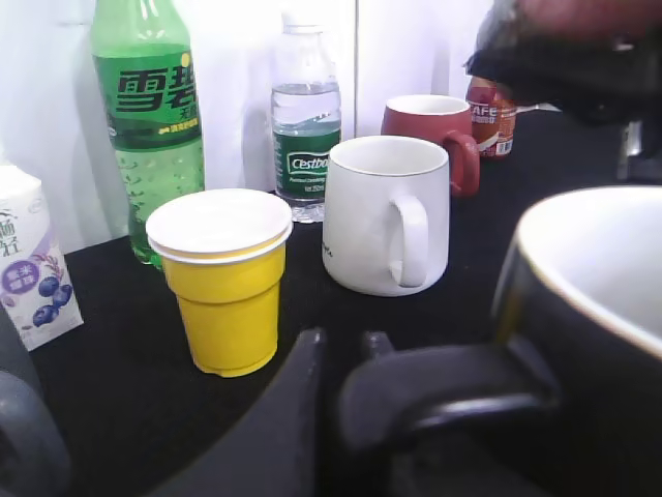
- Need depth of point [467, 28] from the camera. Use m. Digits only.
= 0.625
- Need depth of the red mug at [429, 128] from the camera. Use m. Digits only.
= 0.443
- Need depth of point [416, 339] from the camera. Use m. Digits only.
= 0.302
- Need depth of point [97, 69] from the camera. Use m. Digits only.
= 0.316
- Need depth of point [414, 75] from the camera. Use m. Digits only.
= 0.590
